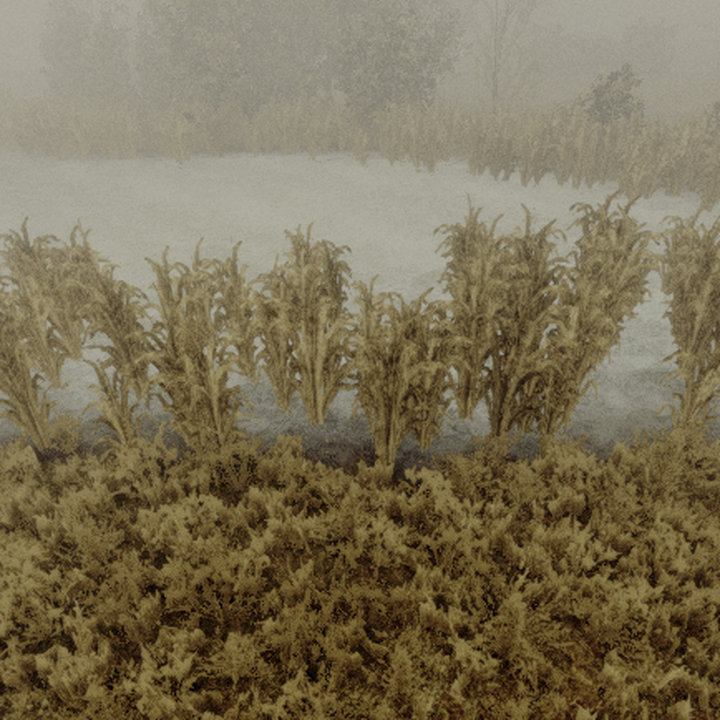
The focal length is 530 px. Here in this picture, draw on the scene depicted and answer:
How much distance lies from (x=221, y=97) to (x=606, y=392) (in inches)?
841

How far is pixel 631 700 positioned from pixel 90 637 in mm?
4302

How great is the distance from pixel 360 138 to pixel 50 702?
19.2 metres

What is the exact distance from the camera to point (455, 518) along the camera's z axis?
497 centimetres

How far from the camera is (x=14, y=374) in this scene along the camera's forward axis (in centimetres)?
631

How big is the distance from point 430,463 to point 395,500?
1043 millimetres

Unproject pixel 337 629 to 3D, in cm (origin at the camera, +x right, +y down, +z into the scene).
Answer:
(-18, 219, 407)

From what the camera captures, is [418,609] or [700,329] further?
[700,329]

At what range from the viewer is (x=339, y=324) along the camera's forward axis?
21.1ft

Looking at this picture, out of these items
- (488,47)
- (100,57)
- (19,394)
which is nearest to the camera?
(19,394)

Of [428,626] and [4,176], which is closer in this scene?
[428,626]

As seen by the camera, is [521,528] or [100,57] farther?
[100,57]

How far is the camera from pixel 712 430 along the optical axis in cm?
677

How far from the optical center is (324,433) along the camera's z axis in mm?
6940

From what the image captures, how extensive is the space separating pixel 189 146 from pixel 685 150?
17295 mm

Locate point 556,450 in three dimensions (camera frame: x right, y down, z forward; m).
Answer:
(2.22, 1.04, 5.90)

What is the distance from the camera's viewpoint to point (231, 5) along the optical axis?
23096 mm

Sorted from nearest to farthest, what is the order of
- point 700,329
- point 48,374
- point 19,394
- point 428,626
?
point 428,626 → point 19,394 → point 700,329 → point 48,374

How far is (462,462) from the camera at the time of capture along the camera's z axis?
5438 millimetres

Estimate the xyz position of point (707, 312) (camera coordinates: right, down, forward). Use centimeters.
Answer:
(473, -60, 736)

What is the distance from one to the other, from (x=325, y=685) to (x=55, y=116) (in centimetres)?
2676

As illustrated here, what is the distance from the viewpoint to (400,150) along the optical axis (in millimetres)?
21051

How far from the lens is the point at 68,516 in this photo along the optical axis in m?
5.21
